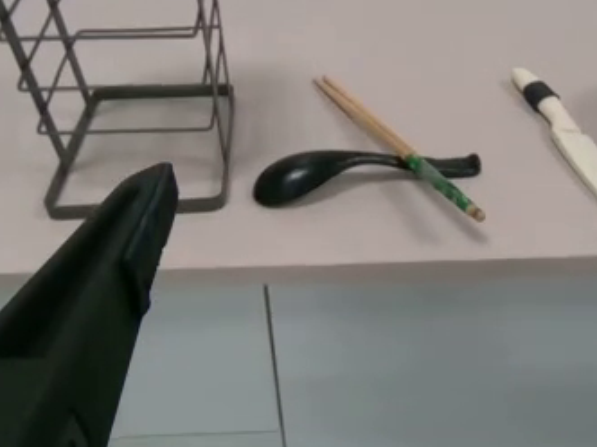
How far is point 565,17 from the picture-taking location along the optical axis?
633mm

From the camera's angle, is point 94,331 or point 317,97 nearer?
point 94,331

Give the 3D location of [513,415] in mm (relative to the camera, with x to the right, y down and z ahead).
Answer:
(191, 171, 509)

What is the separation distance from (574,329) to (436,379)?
115mm

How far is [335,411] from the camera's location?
502 millimetres

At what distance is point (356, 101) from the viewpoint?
483 mm

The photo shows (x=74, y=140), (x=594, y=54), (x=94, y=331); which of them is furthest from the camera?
(x=594, y=54)

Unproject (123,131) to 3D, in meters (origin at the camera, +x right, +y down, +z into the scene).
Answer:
(-0.132, -0.070, 0.465)

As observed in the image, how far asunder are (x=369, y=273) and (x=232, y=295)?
9.3 cm

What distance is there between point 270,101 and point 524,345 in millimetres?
287

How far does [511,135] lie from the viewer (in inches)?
17.97

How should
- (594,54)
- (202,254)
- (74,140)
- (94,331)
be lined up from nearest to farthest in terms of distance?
1. (94,331)
2. (202,254)
3. (74,140)
4. (594,54)

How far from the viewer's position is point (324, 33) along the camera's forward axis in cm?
60.9

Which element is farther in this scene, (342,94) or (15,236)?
(342,94)

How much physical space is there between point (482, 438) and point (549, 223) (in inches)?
10.24

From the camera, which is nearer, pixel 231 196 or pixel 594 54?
pixel 231 196

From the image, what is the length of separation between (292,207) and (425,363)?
0.16 meters

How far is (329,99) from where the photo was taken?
1.666ft

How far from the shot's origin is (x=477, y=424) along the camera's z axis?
1.710 feet

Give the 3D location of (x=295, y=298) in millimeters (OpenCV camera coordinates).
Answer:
(-1, 50, 393)

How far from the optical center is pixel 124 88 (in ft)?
1.67

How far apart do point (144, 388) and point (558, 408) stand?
0.35 m

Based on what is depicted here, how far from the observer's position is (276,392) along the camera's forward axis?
1.572ft
